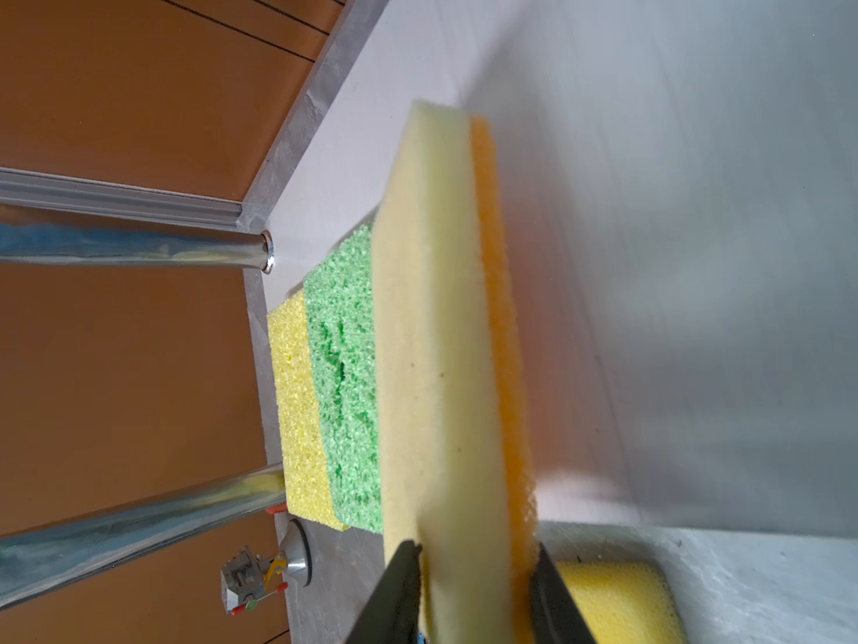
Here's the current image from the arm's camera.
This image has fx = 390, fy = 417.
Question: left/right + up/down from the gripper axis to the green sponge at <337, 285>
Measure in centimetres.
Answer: left 5.6 cm, up 2.9 cm

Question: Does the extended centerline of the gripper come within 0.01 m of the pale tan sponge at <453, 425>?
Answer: no

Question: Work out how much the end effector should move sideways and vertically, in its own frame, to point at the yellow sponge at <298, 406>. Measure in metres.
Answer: left 0.096 m, down 0.048 m

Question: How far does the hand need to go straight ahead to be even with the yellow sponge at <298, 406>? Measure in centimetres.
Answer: 12.4 cm

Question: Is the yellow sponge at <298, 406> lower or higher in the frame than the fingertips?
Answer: higher

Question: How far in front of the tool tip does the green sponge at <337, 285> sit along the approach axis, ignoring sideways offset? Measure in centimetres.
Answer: 10.2 cm

